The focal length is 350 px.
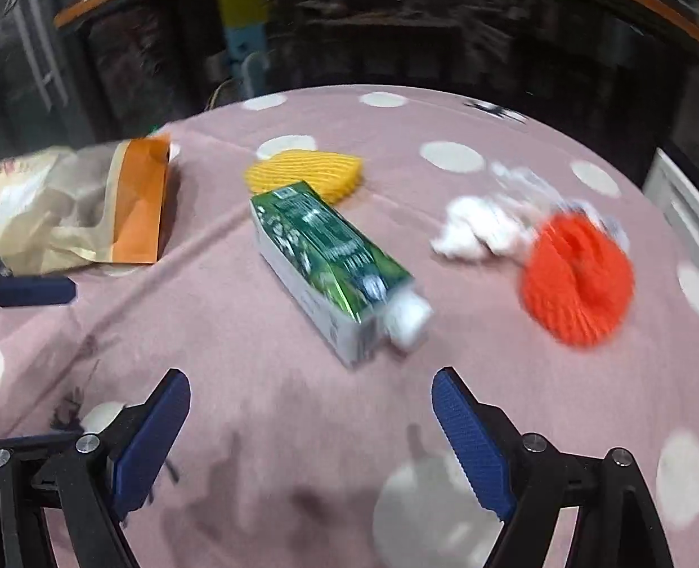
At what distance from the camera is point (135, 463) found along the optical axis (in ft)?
0.22

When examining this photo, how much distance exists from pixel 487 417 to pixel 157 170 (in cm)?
30.3

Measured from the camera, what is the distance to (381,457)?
0.523 feet

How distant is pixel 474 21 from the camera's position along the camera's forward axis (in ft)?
4.33

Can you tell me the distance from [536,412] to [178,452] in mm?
202

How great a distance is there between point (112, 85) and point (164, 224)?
22.97 inches

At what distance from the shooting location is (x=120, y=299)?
225 mm

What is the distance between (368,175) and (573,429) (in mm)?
274

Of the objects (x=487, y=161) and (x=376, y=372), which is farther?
(x=487, y=161)

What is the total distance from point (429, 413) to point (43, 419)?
0.26m

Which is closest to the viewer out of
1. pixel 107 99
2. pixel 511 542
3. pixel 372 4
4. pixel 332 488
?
pixel 511 542

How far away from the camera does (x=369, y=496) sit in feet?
0.48

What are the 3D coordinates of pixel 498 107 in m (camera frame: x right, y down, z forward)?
(0.242, -0.274, 0.461)

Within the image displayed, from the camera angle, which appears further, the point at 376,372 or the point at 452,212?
the point at 452,212

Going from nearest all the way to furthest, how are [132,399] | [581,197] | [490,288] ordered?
[132,399] < [490,288] < [581,197]

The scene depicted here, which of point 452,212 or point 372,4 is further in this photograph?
point 372,4

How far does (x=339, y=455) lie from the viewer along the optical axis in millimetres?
161

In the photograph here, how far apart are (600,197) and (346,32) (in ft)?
3.95

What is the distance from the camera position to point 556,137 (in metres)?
0.40

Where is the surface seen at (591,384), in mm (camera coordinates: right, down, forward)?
(157, 63, 176)

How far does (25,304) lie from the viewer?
128 mm

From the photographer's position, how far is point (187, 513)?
0.14 meters

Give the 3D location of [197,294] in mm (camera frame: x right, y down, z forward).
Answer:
(-108, 7, 230)
